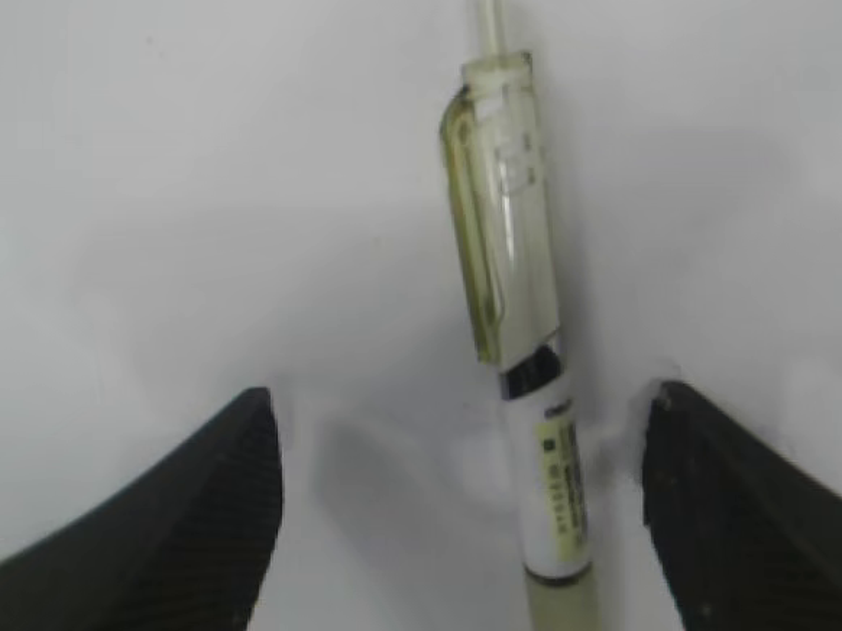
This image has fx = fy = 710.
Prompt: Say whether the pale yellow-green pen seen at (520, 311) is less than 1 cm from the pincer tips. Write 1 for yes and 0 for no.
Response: 0

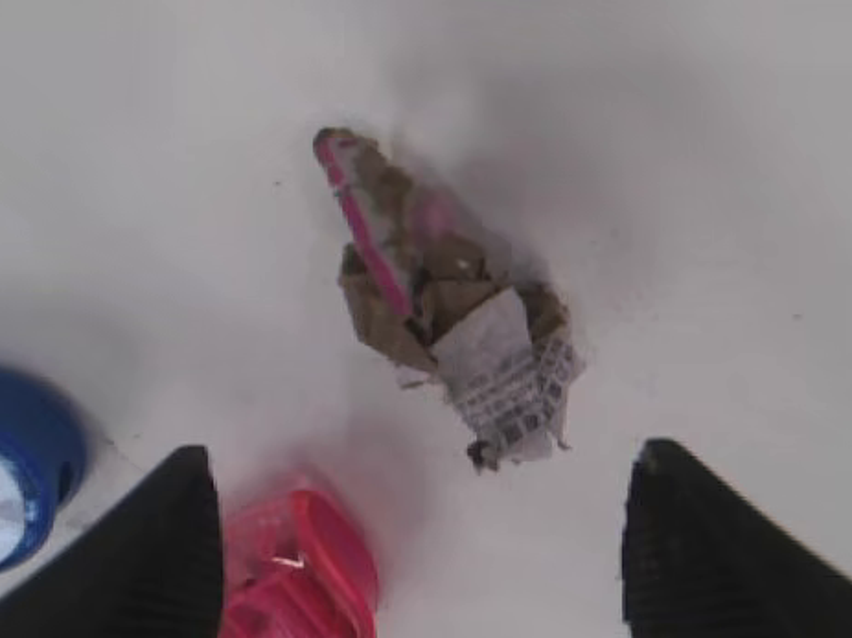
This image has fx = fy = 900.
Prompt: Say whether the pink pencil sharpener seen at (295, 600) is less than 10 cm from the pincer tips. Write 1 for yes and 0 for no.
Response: 1

